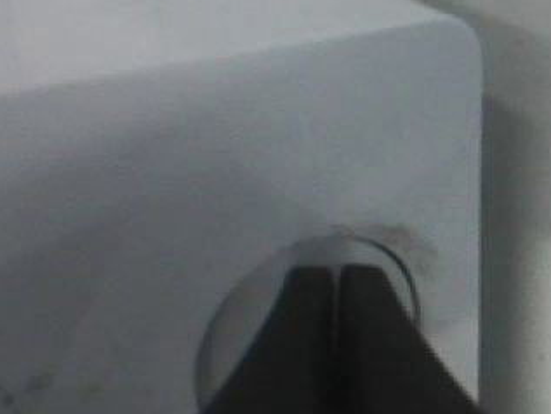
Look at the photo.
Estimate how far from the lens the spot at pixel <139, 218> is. 0.107 meters
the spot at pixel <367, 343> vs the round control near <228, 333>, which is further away the round control near <228, 333>
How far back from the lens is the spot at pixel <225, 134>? 0.108 meters
